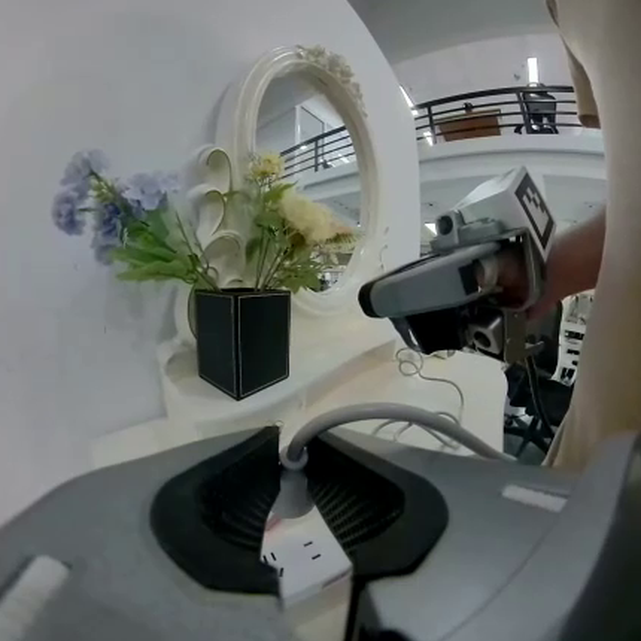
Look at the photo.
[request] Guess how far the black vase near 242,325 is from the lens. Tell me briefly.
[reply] The depth is 22.9 cm.
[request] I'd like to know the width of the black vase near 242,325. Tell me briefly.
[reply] Around 11.5 cm, I'd say.
